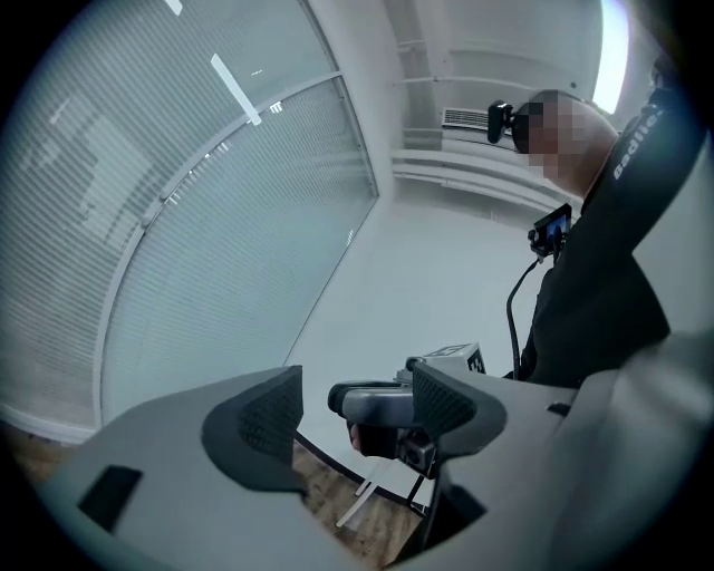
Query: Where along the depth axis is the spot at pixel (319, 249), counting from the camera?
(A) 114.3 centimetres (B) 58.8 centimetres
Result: A
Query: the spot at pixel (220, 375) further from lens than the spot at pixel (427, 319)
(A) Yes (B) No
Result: B
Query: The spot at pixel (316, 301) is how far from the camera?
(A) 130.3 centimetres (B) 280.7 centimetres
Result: A
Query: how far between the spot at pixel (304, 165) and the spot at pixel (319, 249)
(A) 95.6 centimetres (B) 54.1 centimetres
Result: B
